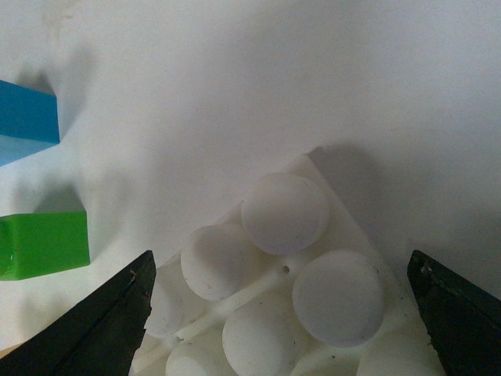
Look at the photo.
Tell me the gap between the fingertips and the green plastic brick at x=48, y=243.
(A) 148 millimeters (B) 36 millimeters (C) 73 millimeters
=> A
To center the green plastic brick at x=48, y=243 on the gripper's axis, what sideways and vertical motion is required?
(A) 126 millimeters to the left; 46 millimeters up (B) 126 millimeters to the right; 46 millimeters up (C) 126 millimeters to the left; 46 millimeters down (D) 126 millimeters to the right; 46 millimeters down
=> C
